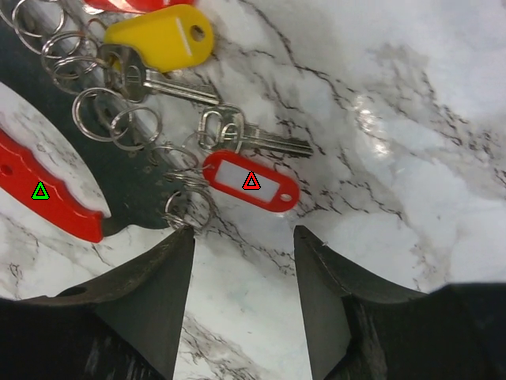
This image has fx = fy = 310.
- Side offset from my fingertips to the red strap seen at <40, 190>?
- 112 mm to the left
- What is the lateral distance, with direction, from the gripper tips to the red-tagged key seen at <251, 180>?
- 5 mm to the right
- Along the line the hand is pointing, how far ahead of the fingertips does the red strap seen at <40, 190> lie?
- 29 mm
